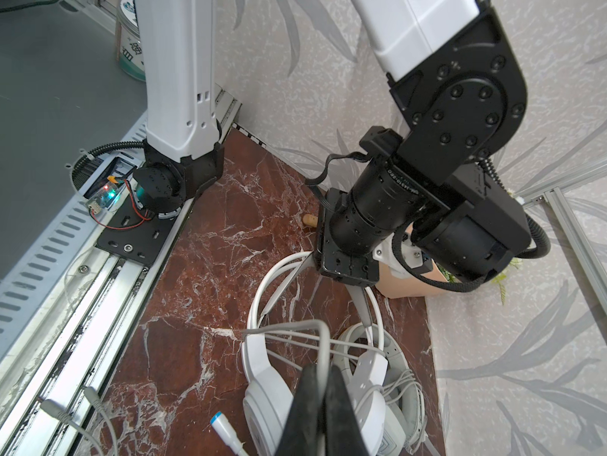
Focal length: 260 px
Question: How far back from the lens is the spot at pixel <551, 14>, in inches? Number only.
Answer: 16.3

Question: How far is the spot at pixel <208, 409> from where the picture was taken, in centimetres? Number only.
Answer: 35.4

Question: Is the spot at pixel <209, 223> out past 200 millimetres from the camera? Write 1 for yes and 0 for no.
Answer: 1

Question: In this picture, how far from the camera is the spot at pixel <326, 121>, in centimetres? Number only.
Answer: 63.1

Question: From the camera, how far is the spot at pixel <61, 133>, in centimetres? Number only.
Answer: 38.1

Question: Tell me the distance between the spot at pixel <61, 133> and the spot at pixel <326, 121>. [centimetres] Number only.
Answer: 48.4

